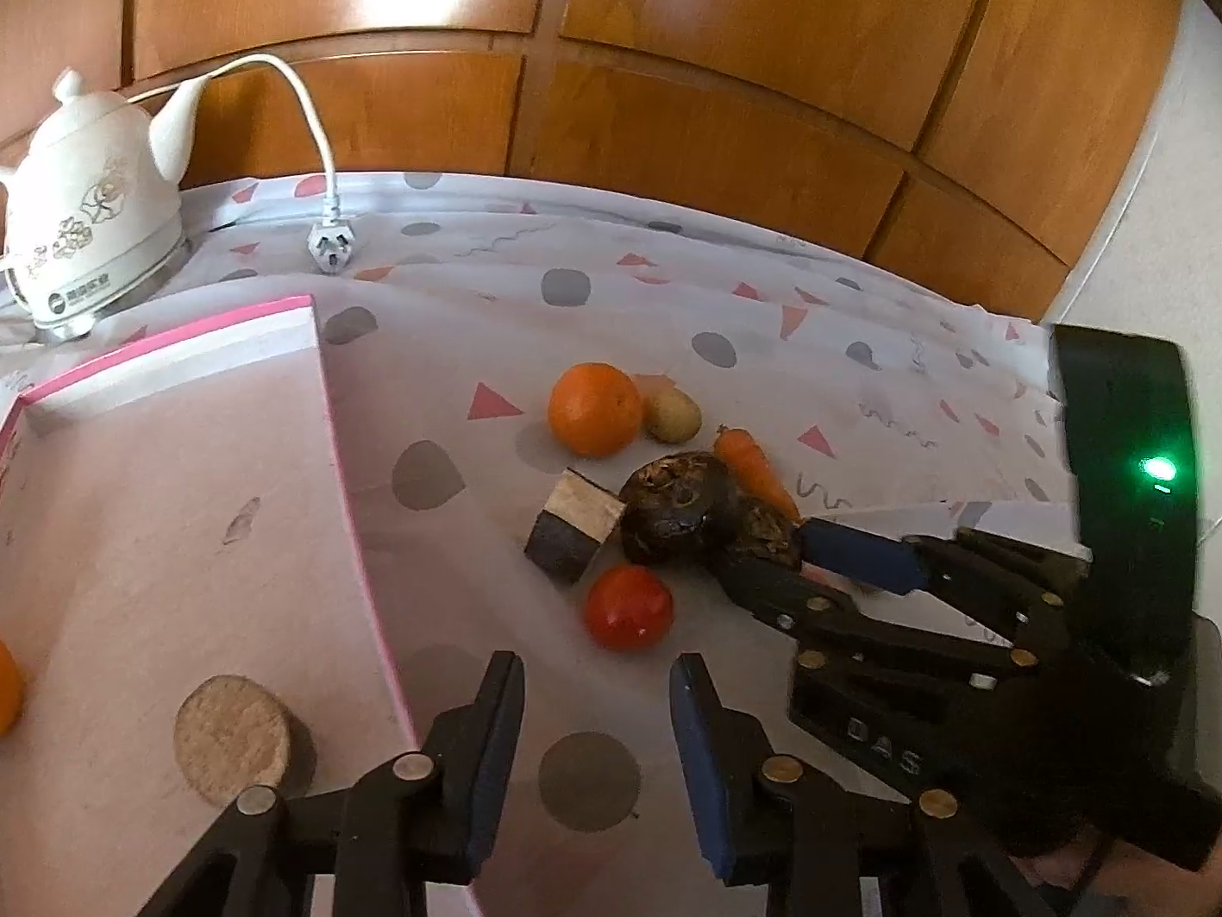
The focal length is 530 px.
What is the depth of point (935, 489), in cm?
29.0
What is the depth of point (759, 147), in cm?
37.8
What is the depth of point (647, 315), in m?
0.315
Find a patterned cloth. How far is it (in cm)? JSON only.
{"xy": [902, 409], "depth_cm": 33.7}
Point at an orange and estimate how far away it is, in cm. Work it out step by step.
Location: (596, 401)
Endpoints: (595, 362), (595, 457)
Size in the image = 457 - 362 = 95 px
True size ≈ 4.0 cm
Distance = focal length × true size / size in the image = 530 × 4.0 / 95 = 22.3 cm
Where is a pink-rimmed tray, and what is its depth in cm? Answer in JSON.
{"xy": [159, 534], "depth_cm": 15.4}
